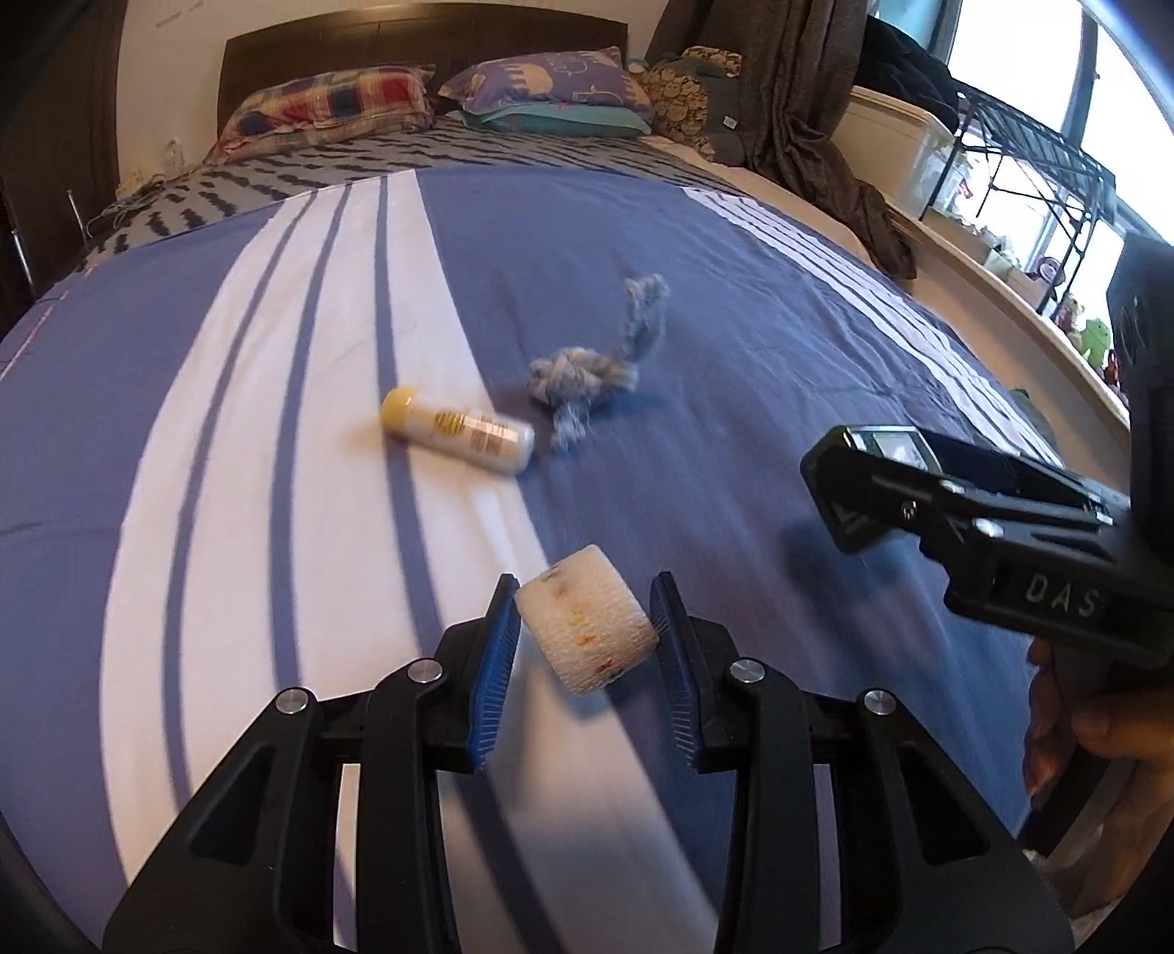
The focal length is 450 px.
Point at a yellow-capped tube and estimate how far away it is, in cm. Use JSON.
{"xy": [459, 434], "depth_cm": 17.5}
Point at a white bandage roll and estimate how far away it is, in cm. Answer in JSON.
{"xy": [585, 630], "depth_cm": 9.8}
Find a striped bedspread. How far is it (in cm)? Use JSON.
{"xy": [734, 309], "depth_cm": 33.7}
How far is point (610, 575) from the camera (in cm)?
10.5
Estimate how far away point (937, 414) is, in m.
0.314
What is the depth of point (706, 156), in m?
1.079
